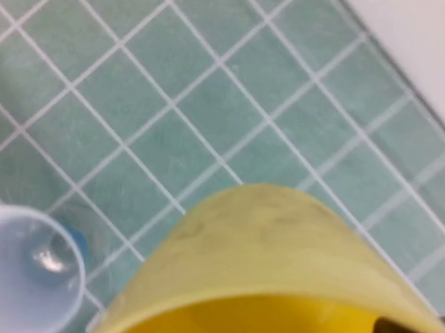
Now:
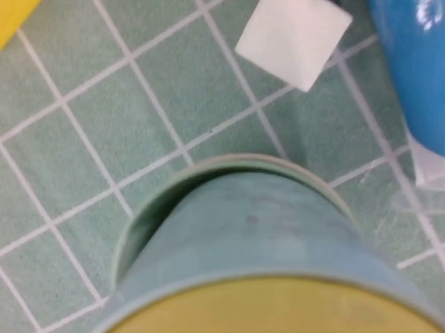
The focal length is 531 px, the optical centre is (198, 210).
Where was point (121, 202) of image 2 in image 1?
out of view
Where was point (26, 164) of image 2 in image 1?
out of view
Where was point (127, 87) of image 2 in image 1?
out of view
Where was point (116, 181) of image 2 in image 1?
out of view
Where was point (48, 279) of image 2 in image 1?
out of view
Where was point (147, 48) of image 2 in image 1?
out of view
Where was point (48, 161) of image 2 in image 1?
out of view
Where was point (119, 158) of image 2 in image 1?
out of view
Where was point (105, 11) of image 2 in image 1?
out of view
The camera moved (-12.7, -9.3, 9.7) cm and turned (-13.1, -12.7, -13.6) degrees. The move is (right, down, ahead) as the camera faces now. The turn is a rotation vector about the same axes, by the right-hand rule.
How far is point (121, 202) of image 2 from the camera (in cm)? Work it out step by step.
Match in image 1: out of view, so can't triangulate
Depth ≈ 27.8 cm
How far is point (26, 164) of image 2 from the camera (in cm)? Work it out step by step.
Match in image 1: out of view, so can't triangulate
Depth ≈ 28.1 cm
